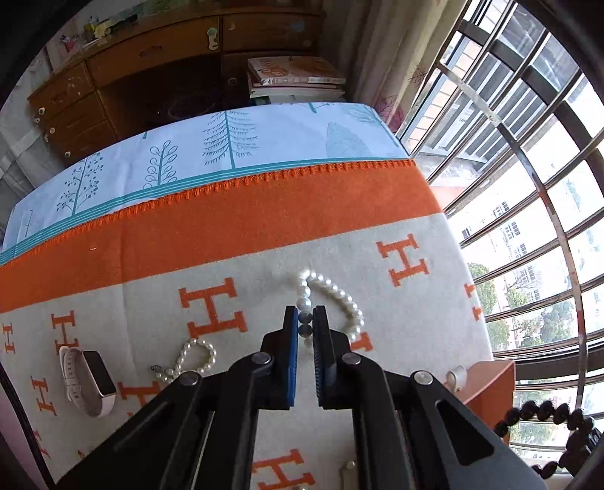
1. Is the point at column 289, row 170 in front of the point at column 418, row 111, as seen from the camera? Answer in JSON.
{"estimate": true}
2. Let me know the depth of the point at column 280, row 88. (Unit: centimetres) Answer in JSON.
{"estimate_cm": 49.5}
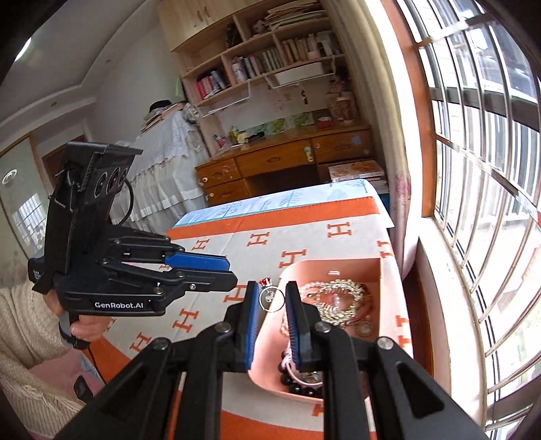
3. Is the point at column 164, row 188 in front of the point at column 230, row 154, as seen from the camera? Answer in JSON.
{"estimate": false}
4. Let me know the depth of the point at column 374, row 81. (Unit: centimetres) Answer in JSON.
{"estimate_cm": 49.7}
